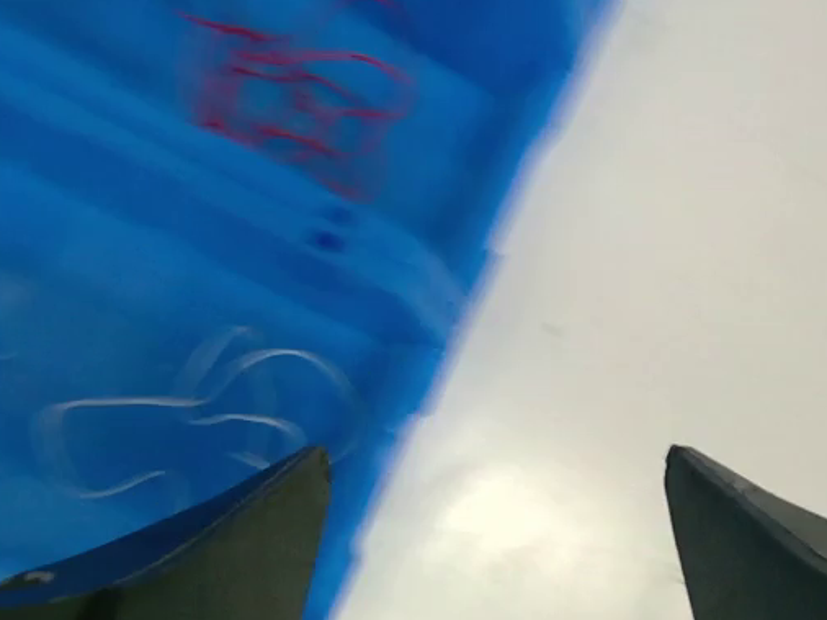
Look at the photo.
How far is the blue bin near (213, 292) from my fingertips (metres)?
The Euclidean distance from the gripper fingertips to the blue bin near (213, 292) is 0.221 m.
